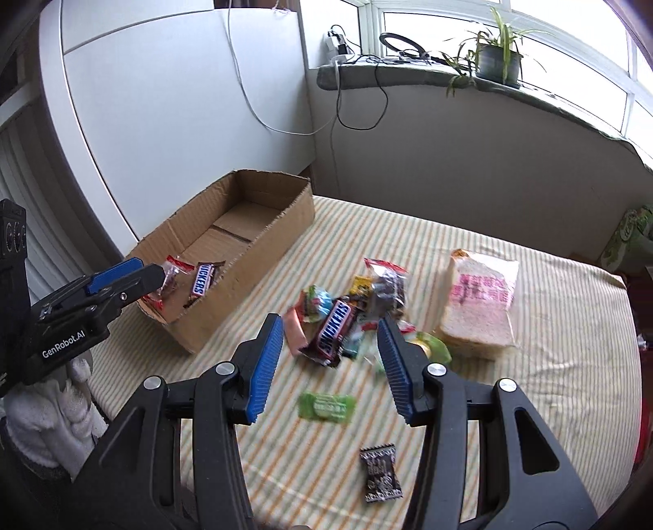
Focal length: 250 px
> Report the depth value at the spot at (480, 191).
Estimated at 61 cm.
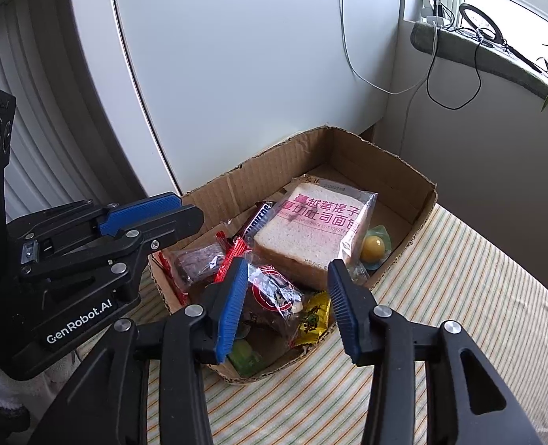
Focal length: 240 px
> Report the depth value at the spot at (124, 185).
Estimated at 36 cm.
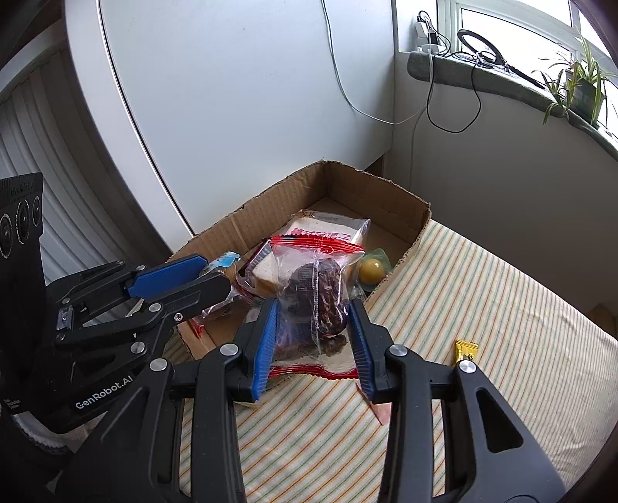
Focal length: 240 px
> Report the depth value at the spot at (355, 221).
Estimated at 24 cm.
